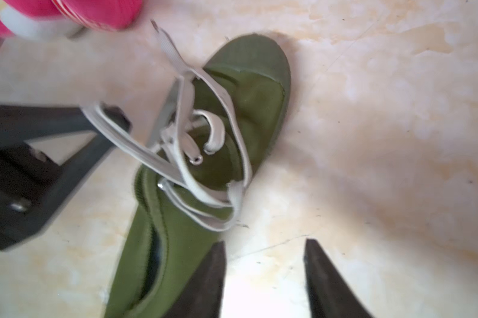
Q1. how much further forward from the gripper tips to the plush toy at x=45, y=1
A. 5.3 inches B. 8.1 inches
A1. B

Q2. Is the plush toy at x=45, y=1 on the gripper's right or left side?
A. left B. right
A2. A

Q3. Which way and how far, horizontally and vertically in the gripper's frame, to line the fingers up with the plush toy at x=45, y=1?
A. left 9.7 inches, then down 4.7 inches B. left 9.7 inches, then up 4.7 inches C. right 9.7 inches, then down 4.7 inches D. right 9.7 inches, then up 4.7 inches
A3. B

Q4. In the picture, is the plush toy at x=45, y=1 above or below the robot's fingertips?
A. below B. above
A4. B

